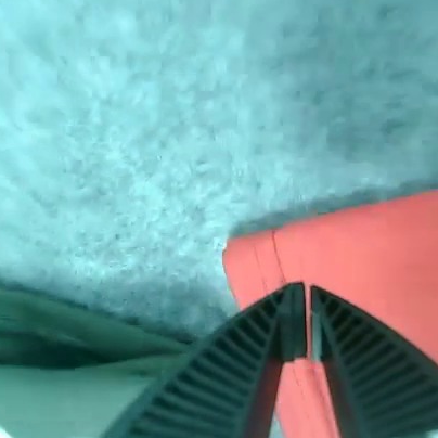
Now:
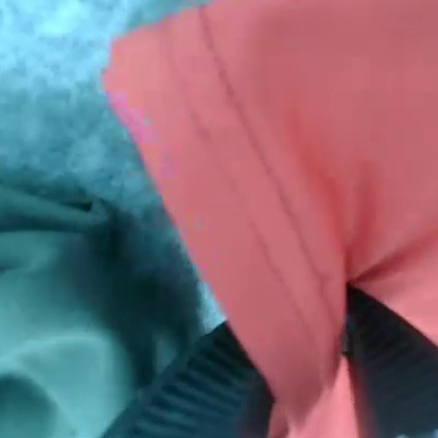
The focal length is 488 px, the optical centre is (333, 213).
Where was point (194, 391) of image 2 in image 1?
on the gripper
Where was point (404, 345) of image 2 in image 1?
on the gripper
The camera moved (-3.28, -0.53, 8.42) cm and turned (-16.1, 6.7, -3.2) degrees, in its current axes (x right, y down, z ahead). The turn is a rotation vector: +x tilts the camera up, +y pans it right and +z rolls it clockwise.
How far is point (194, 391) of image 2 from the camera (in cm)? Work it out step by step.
Same point in image 1: it moves with the camera, so can't triangulate
Depth by eye ≈ 9.1 cm
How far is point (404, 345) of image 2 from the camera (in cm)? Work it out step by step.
Same point in image 1: it moves with the camera, so can't triangulate
Depth by eye ≈ 10.3 cm
